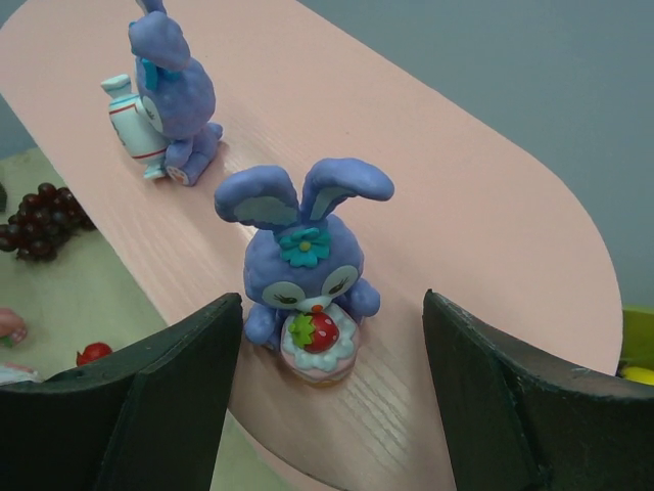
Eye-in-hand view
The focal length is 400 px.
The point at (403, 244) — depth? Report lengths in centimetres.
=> It's about 17.2 cm away.
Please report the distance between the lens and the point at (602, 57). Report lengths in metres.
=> 0.374 m.
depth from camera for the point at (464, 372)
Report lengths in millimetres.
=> About 100 mm from the camera.
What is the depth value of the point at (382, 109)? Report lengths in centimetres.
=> That's 21.2 cm.
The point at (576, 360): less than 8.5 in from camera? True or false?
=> True.
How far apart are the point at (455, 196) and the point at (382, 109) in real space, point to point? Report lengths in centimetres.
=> Approximately 6.4 cm.
